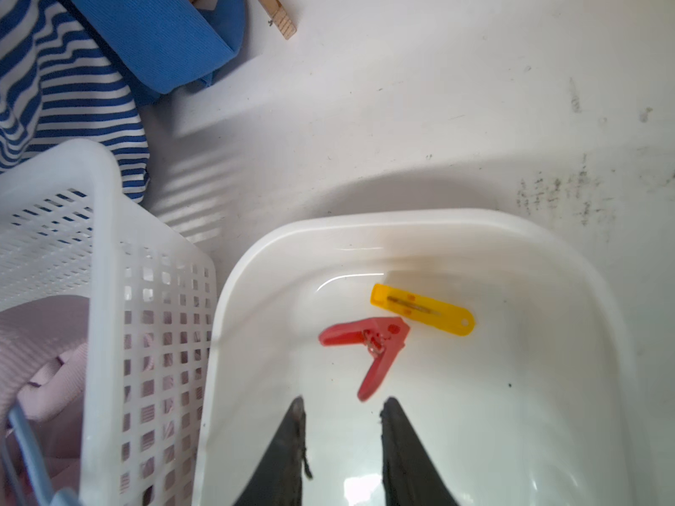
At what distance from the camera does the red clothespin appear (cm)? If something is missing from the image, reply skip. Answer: 17.1 centimeters.
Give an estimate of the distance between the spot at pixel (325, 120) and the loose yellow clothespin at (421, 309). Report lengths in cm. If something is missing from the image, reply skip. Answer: 14.8 centimeters.
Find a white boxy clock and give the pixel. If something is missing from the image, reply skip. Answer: skip
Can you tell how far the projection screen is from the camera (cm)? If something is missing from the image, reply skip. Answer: skip
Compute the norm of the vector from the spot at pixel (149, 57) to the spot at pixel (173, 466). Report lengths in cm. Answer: 24.2 centimeters.
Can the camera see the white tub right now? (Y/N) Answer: Y.
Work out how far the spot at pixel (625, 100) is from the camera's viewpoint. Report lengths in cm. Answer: 15.2 centimeters.
